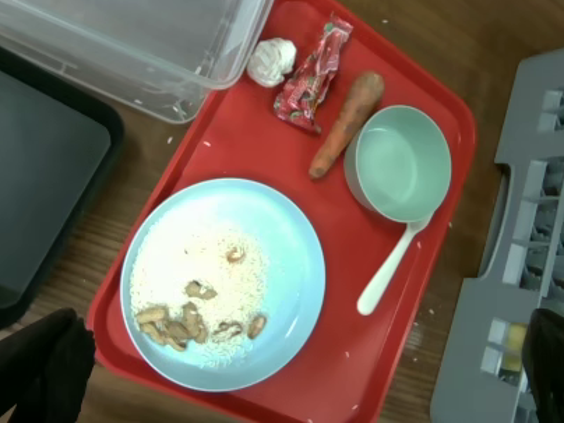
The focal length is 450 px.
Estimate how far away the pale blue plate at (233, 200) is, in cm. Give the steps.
Actual size ~ 18.3 cm
Opposite edges: (222, 179), (222, 390)
Size in pixels = 390 - 179 = 211 px
Depth = focal length * actual size / size in pixels = 450 * 18.3 / 211 = 39.0 cm
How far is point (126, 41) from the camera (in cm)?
40.1
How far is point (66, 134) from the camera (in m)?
0.374
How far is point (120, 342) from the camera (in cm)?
37.0
